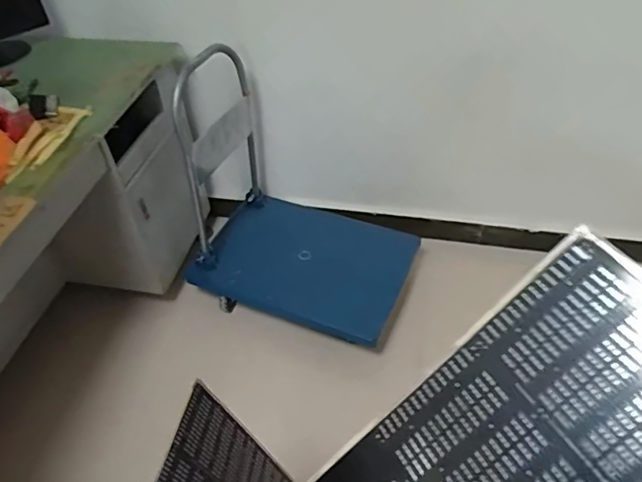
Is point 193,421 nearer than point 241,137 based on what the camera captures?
Yes

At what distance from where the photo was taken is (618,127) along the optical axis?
1647 mm

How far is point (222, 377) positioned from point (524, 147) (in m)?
1.204

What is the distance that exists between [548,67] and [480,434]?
1.461 m

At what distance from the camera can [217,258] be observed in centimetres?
157.1

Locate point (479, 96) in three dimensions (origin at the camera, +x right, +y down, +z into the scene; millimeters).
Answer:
(461, -422, 1503)

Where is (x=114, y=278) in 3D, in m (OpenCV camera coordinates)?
(-0.605, 0.111, 1.514)

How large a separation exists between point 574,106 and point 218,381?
139.1 centimetres

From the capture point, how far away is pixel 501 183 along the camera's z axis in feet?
5.760

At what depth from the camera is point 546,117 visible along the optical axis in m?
1.632

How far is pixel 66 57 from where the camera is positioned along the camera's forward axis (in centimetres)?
118.2

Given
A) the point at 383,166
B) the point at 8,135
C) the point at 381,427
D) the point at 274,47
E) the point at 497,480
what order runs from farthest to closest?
the point at 383,166, the point at 274,47, the point at 8,135, the point at 381,427, the point at 497,480

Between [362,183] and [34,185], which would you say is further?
[362,183]

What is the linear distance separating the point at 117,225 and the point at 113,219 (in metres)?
0.025

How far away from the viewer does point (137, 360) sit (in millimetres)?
1560

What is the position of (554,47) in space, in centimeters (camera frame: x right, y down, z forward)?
(67.8, -56.0, 149.6)

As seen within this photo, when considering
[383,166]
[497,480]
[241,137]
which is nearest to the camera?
[497,480]

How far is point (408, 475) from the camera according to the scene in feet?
1.168

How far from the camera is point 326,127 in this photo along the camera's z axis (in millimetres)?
1492

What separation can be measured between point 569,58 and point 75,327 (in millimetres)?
1671

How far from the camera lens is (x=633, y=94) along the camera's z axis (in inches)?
62.72

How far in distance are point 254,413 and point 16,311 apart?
0.719 meters

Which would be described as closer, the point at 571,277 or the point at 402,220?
the point at 571,277
